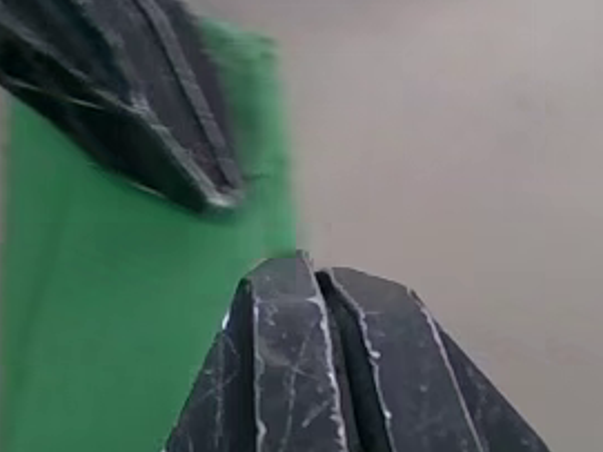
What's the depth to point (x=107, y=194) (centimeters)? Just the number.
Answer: 14.0
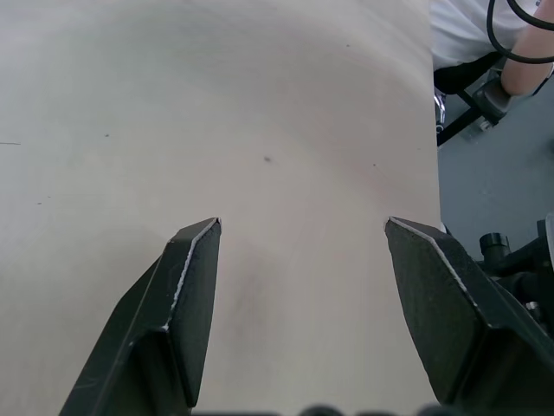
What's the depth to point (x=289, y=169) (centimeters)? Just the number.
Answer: 18.6
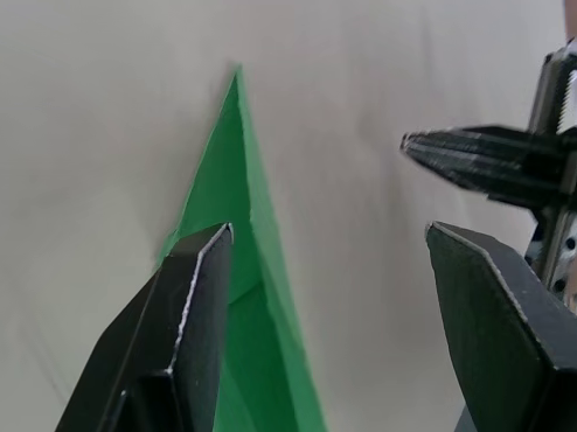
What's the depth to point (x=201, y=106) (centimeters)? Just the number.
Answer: 15.5
